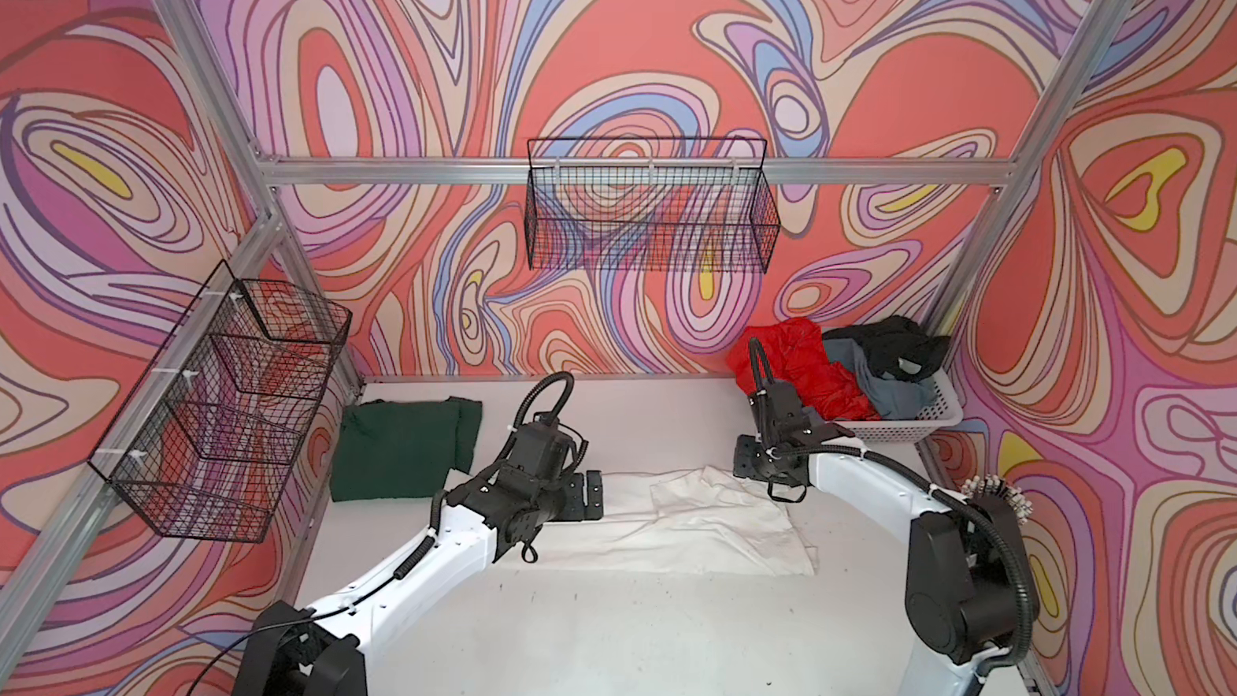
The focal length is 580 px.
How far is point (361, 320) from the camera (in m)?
1.17
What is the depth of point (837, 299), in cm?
116.1
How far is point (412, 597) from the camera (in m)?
0.49
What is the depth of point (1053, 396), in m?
0.87
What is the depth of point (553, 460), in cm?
67.0
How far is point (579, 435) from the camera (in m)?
0.76
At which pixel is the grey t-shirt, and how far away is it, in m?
(890, 397), 1.076 m
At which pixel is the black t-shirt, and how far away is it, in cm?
(899, 349), 113.5 cm
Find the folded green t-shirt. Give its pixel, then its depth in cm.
(375, 455), 108.7 cm
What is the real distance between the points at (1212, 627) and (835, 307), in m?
0.74
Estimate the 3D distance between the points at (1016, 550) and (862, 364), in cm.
66.1
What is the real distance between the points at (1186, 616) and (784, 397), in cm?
51.4
